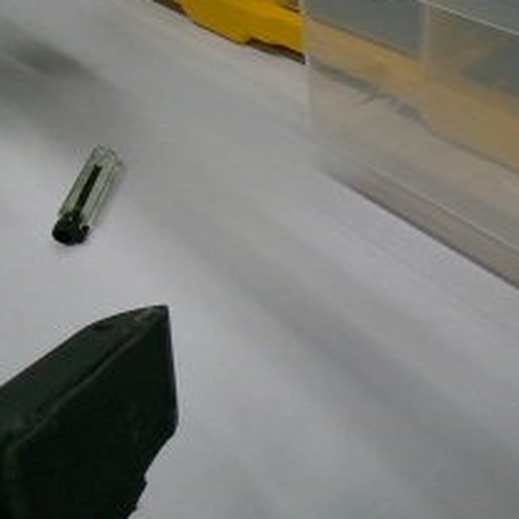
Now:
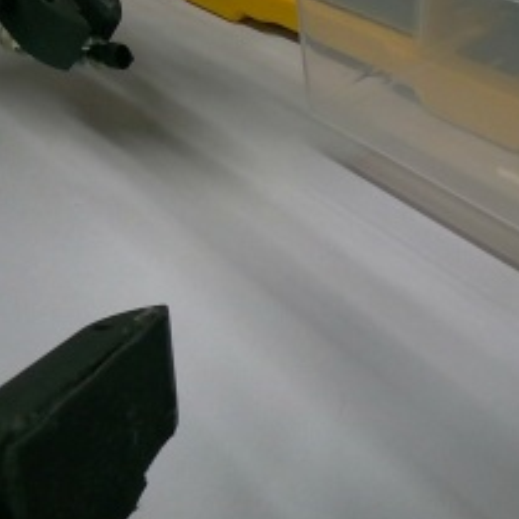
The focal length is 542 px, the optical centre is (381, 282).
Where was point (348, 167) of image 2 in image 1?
[353, 188]
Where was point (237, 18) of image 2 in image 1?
[244, 40]
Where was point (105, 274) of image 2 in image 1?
[111, 297]
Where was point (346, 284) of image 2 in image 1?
[350, 306]
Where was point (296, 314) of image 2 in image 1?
[301, 337]
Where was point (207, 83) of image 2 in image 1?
[213, 105]
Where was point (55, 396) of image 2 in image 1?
on the gripper
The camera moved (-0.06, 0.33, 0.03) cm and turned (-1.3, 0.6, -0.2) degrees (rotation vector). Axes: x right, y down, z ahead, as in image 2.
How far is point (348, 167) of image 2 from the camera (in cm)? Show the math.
Match in image 1: (353, 188)
Lens distortion: small
Without the rotation = (353, 188) rotated by (1.3, -0.6, 0.2) degrees = (348, 175)
Shift in y = 175 - 167 = 8 px, too small to triangulate
Estimated depth ~ 22.3 cm
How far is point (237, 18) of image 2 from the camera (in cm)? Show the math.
Match in image 1: (244, 40)
Lens distortion: small
Without the rotation = (244, 40) rotated by (1.3, -0.6, 0.2) degrees = (237, 24)
Shift in y = 24 - 18 = 6 px, too small to triangulate
Estimated depth ~ 30.9 cm
